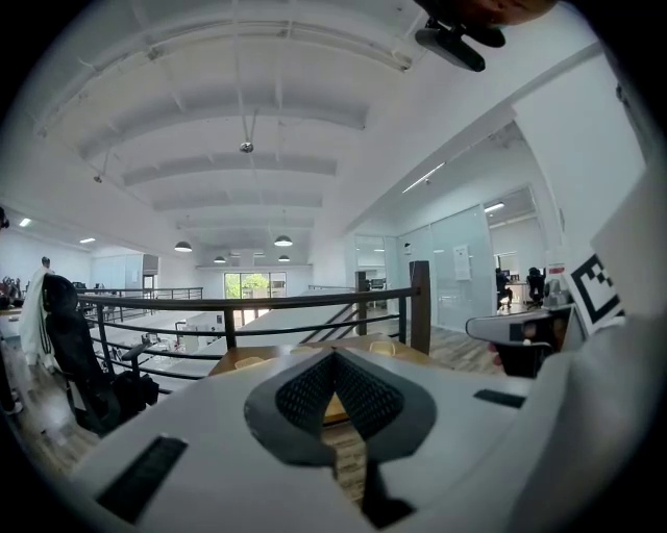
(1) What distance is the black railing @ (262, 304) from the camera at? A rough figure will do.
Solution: 99 centimetres
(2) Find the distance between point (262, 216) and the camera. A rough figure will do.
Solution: 522 centimetres
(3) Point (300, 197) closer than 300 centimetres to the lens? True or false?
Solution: false
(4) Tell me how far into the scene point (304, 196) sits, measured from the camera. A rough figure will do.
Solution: 468 centimetres
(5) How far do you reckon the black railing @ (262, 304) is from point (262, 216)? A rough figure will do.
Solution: 517 centimetres
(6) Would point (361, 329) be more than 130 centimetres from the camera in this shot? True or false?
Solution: true
